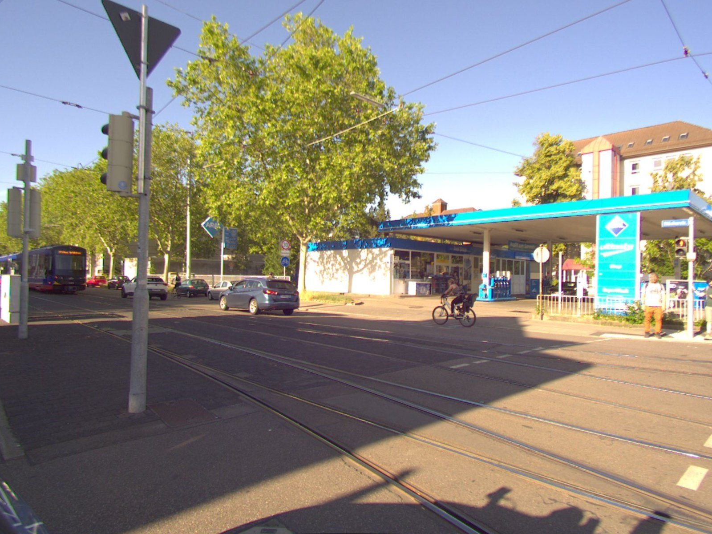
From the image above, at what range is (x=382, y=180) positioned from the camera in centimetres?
2753

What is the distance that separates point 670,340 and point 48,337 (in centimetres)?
1613

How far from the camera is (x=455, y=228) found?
28.3 m

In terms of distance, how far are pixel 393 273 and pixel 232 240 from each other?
17.6 metres

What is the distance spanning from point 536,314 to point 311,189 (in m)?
13.1

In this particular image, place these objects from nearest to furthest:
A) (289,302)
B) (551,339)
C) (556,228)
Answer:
(551,339) < (289,302) < (556,228)

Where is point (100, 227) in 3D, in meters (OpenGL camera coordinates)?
(-30.20, 4.55, -52.07)

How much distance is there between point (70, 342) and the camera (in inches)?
376

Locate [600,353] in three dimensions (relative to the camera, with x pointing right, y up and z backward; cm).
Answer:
(500, -172, -918)

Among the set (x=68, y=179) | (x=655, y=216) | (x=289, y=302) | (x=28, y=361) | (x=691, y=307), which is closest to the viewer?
(x=28, y=361)

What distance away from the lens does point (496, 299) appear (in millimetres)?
27747

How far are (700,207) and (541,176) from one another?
3689 cm

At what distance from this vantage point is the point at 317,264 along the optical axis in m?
35.7

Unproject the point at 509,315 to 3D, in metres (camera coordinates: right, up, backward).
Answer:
(6.68, -2.06, -19.45)

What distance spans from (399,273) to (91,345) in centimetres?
2329

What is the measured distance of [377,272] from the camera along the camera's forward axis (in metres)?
31.0

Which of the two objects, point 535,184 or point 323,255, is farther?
point 535,184

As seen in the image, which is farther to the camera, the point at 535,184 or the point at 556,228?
the point at 535,184

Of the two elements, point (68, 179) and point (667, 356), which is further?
point (68, 179)

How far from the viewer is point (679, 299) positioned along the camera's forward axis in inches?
587

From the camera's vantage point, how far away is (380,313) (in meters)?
20.7

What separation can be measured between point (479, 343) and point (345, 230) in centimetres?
5734

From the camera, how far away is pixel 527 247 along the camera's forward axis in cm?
3183
